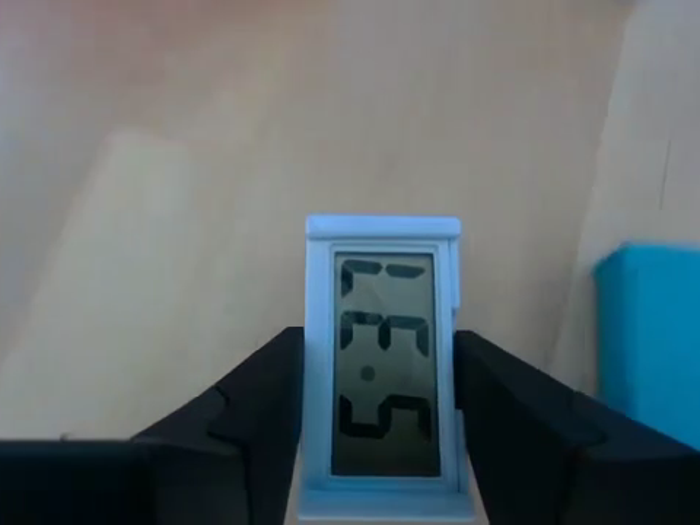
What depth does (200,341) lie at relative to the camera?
125 millimetres

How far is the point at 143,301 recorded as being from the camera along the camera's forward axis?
0.129 meters

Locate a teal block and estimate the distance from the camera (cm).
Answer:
(693,343), 10.1 cm

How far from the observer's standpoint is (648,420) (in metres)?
0.097

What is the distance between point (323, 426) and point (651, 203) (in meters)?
0.106

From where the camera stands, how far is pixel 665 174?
0.432ft

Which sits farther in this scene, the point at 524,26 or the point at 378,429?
the point at 524,26

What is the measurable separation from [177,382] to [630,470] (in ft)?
0.342

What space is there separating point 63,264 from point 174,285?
3.5 centimetres

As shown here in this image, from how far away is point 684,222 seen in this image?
5.02 inches

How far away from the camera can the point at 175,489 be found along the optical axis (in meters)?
0.039

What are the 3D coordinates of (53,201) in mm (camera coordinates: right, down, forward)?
(-90, -18, 139)

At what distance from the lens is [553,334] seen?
121 millimetres

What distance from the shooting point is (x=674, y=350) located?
101 millimetres

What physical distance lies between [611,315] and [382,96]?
0.087 m

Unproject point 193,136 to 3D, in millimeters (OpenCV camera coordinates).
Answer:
(-48, -39, 143)

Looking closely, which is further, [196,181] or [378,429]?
[196,181]

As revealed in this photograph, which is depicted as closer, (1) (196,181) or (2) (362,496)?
(2) (362,496)
